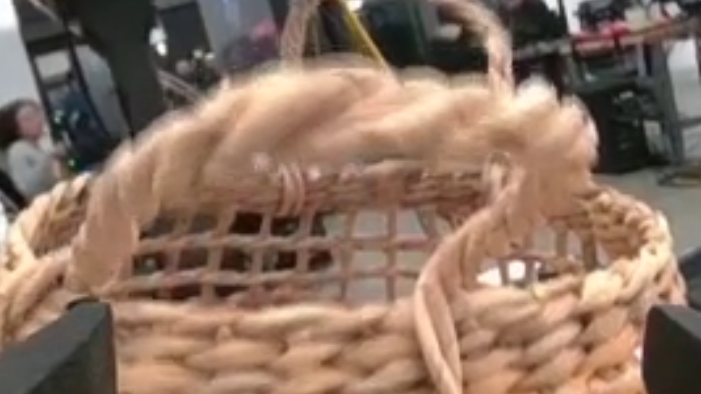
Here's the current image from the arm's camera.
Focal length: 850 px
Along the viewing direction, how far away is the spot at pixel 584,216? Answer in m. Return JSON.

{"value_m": 0.367}

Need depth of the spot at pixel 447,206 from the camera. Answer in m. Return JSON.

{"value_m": 0.440}

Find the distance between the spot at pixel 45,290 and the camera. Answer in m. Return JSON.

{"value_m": 0.237}

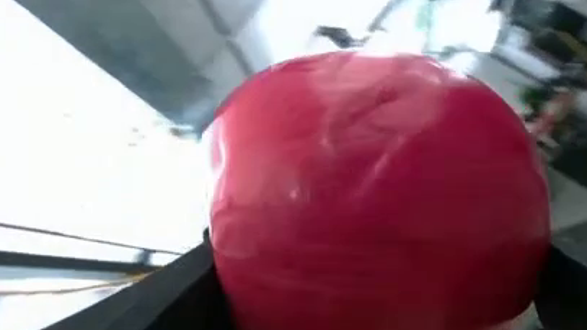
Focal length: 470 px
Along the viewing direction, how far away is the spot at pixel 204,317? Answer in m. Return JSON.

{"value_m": 0.081}

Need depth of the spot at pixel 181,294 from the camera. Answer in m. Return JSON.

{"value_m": 0.074}

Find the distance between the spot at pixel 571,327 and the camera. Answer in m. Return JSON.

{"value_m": 0.081}

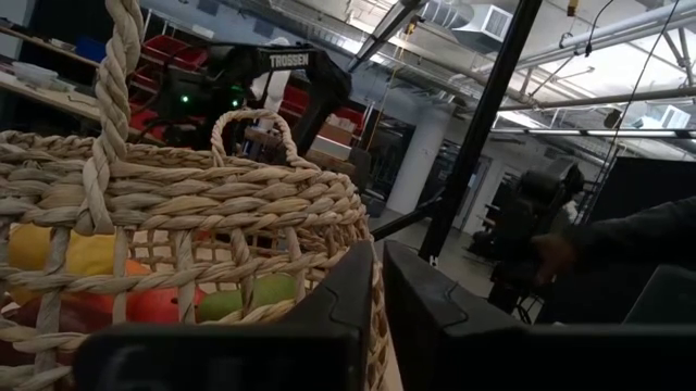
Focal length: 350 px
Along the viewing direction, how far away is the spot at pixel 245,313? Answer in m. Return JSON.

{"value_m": 0.163}

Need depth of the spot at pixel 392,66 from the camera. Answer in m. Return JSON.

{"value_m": 5.097}

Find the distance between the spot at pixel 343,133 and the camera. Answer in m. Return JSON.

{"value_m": 3.013}

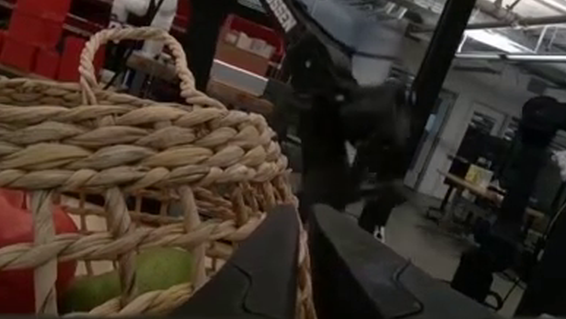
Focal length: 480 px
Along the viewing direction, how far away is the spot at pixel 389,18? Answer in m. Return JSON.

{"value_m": 5.164}

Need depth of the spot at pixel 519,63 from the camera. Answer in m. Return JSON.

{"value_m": 5.018}

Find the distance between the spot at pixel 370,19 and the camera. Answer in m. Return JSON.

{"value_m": 5.142}

